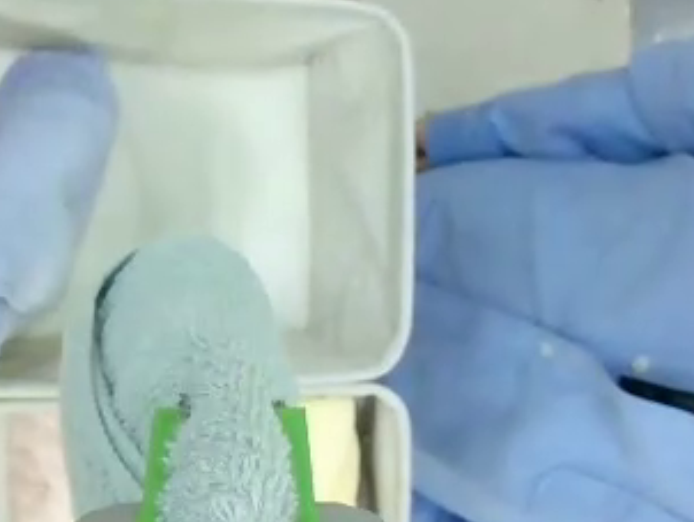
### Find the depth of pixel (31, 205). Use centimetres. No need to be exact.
41 centimetres.

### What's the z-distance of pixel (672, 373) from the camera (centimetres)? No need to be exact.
49 centimetres.

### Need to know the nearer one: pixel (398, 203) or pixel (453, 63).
Pixel (398, 203).

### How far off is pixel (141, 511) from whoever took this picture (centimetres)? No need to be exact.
12 centimetres.

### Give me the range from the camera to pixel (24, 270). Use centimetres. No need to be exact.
39 centimetres.

